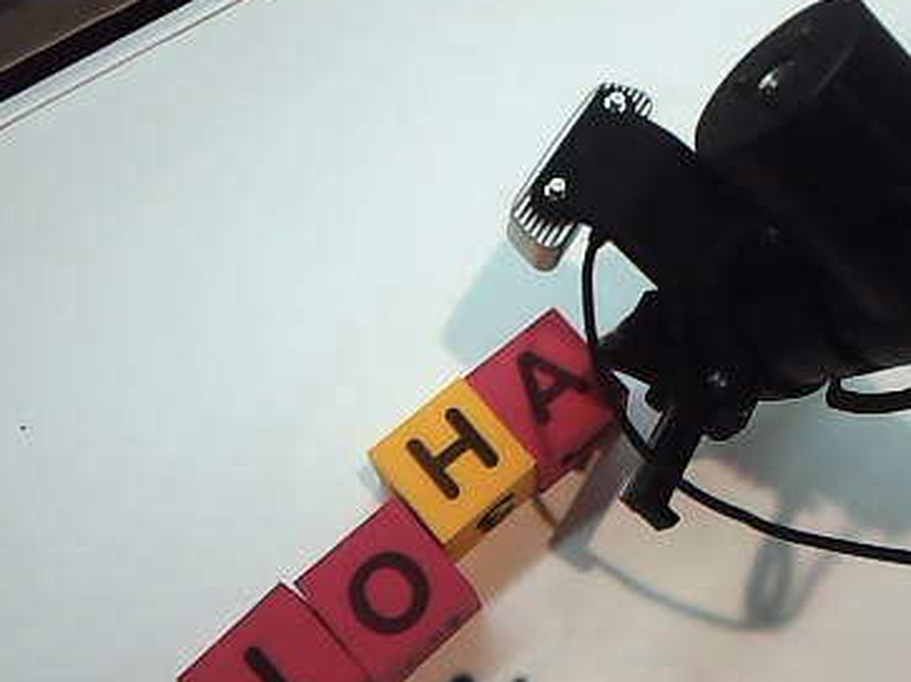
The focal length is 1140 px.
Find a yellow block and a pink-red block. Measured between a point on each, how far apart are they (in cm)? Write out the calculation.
Yellow block: at (452, 460), depth ≈ 47.2 cm
Pink-red block: at (540, 389), depth ≈ 48.4 cm
Difference across the image ≈ 4.5 cm
Depth difference = 48.4 − 47.2 = 1.2 cm
Distance = √(difference across the image² + depth difference²) = √(4.5² + 1.2²) = 4.7 cm
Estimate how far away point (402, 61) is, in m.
0.61
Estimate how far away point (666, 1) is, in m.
0.63
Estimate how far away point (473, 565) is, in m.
0.50
